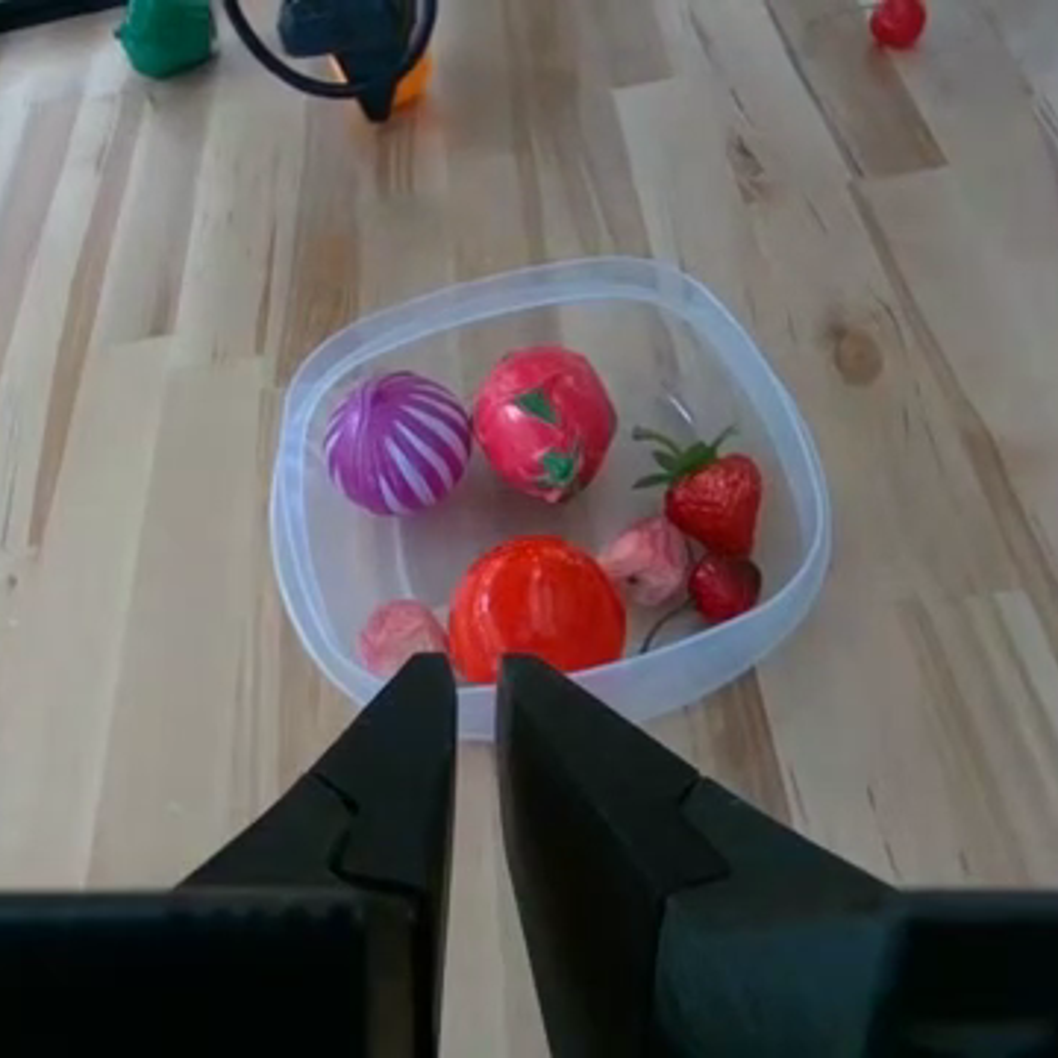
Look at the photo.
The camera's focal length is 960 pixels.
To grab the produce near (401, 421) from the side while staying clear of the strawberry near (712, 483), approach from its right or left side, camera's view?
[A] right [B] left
B
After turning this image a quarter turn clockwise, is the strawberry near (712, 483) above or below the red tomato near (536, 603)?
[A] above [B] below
B
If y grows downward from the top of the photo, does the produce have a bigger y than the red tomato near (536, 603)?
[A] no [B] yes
A
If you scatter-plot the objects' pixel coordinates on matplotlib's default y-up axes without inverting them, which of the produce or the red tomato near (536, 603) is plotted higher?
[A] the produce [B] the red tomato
B
